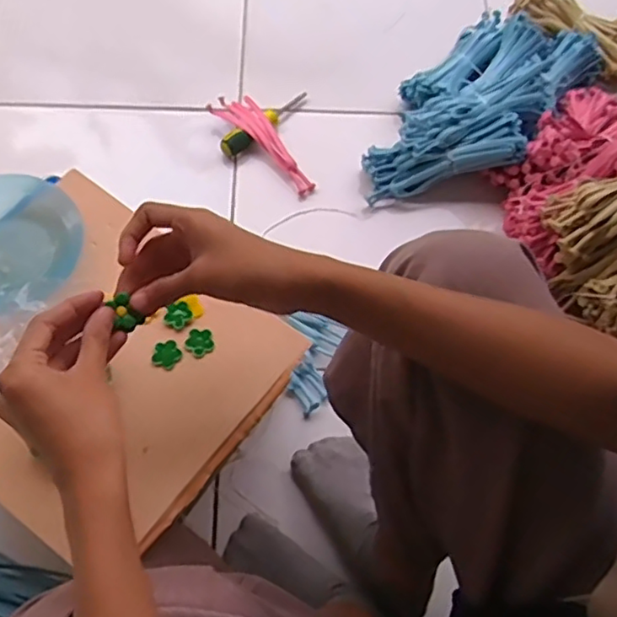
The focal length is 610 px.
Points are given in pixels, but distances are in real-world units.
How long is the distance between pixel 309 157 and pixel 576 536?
1.961 ft

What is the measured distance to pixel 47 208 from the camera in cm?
52.4

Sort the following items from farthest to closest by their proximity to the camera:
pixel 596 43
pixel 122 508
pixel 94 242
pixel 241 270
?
1. pixel 596 43
2. pixel 94 242
3. pixel 241 270
4. pixel 122 508

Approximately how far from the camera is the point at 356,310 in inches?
14.72

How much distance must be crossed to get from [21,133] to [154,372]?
54.8 cm

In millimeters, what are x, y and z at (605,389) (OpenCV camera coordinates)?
(171, 47, 354)

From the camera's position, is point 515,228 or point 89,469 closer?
point 89,469

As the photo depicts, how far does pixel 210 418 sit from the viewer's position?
47.6cm

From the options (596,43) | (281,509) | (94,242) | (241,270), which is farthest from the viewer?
(596,43)

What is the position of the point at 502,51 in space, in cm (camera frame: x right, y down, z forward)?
(27.4, -36.2, 86.7)

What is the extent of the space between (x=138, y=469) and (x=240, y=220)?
446 mm

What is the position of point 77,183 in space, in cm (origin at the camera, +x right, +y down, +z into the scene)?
(-20.8, -11.3, 55.4)

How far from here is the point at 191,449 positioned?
465 mm

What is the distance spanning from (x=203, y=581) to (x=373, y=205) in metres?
0.558

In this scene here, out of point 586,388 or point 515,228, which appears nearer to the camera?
point 586,388

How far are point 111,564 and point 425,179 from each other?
63.8 centimetres

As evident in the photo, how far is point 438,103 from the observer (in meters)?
0.808

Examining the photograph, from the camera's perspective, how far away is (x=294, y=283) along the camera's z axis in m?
0.373

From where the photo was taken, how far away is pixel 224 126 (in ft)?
2.829

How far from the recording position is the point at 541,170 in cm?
77.5

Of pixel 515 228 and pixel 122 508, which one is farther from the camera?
pixel 515 228

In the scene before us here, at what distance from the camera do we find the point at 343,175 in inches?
33.56

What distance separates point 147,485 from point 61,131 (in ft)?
1.971
